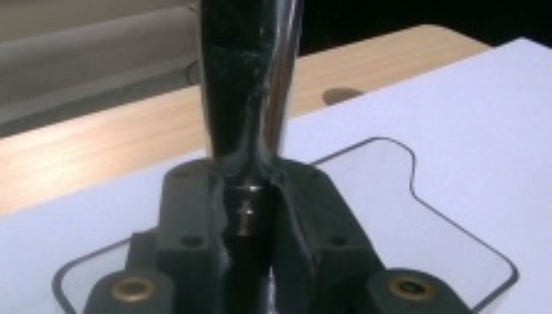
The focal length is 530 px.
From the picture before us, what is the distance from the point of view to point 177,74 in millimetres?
1892

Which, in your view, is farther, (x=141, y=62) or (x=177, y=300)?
(x=141, y=62)

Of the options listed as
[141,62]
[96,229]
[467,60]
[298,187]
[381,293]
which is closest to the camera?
[381,293]

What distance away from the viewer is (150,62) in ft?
5.968

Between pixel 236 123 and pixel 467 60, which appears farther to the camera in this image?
pixel 467 60

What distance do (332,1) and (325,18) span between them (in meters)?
0.051

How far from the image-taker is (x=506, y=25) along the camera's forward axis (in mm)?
1155

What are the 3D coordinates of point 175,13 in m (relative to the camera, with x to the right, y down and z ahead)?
(-0.356, -0.503, 1.843)

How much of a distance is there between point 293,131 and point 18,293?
217 mm

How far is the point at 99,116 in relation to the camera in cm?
38.8

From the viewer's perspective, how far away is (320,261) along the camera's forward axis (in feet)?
0.247

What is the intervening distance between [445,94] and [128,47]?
1.427 meters

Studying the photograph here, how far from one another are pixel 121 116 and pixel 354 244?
0.343 m

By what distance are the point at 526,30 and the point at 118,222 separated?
106.2cm

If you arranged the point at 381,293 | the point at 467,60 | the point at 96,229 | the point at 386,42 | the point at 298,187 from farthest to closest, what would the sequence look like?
the point at 386,42 > the point at 467,60 > the point at 96,229 > the point at 298,187 > the point at 381,293

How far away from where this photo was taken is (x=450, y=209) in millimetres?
340

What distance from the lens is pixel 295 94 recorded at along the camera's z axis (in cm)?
46.9

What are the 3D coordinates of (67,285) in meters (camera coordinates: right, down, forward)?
(-0.040, 0.025, 0.096)

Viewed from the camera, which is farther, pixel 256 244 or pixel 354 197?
pixel 354 197

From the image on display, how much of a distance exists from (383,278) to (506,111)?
42.7 centimetres

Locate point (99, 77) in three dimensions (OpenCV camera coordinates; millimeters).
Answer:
(-577, -261, 1674)

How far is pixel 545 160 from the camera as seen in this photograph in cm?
41.1

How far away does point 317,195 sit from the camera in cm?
9.3
